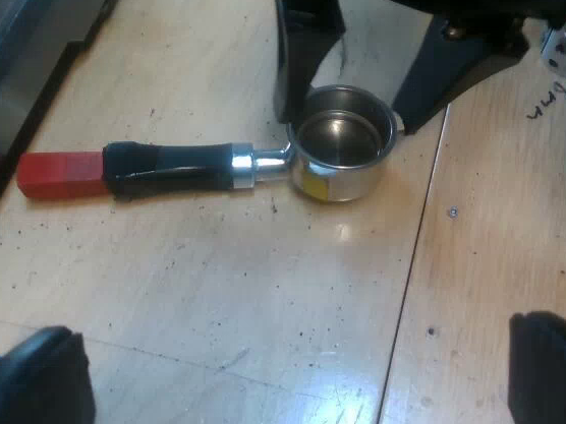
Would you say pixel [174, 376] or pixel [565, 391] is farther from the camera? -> pixel [174, 376]
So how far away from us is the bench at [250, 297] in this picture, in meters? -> 0.327
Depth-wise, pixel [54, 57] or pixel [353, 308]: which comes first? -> pixel [353, 308]
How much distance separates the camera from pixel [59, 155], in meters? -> 0.345
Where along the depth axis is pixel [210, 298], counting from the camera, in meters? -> 0.327
